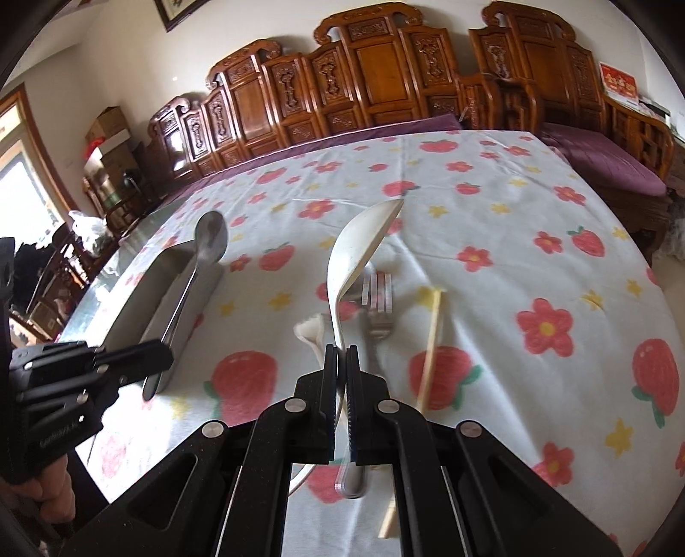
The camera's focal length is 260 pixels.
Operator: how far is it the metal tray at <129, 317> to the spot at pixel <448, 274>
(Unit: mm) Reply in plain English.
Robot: Measured point to point, the metal tray at <129, 317> and the spot at pixel <448, 274> are 410 mm apart.
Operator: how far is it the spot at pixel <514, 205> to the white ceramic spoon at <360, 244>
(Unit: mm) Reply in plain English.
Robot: Measured point to point, the spot at pixel <514, 205> and the white ceramic spoon at <360, 244> are 266 mm apart.
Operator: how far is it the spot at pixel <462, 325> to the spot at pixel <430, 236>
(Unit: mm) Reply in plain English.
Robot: Measured point to point, the spot at pixel <462, 325> and the spot at pixel <430, 236> are 117 mm apart.
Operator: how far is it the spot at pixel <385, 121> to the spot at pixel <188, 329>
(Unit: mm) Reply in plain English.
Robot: Measured point to point, the spot at pixel <385, 121> and the spot at pixel <188, 329> are 1178 mm apart.
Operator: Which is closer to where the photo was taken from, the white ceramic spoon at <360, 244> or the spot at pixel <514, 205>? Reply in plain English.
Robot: The nearer to the camera, of the white ceramic spoon at <360, 244> and the spot at pixel <514, 205>, is the white ceramic spoon at <360, 244>.
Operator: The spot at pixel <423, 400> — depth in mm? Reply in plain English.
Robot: The camera is separated from the spot at pixel <423, 400> by 162 mm.
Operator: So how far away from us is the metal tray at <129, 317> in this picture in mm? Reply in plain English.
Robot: The distance from the camera to the metal tray at <129, 317> comes out to 286 mm.
